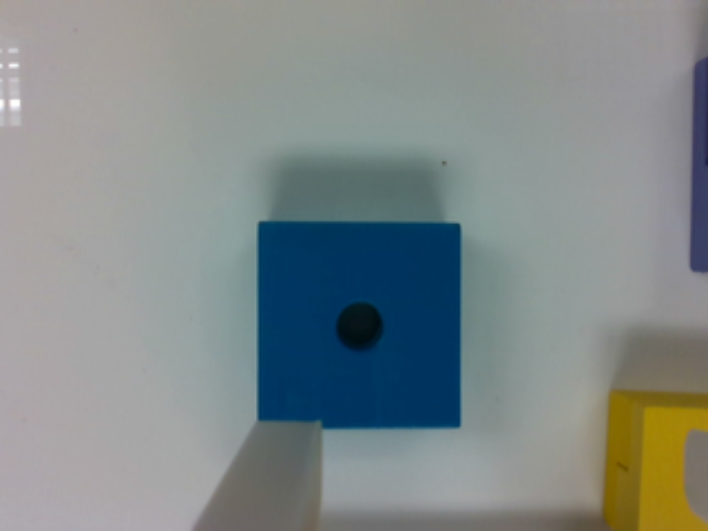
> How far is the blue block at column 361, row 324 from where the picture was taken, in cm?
22.9 cm
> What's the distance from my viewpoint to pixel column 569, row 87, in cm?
25.1 cm
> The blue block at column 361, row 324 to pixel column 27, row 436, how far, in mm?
128 mm
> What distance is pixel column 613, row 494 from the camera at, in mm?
243 mm
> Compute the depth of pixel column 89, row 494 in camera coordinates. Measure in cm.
24.7 cm
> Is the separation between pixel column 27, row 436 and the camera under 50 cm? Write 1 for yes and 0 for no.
1
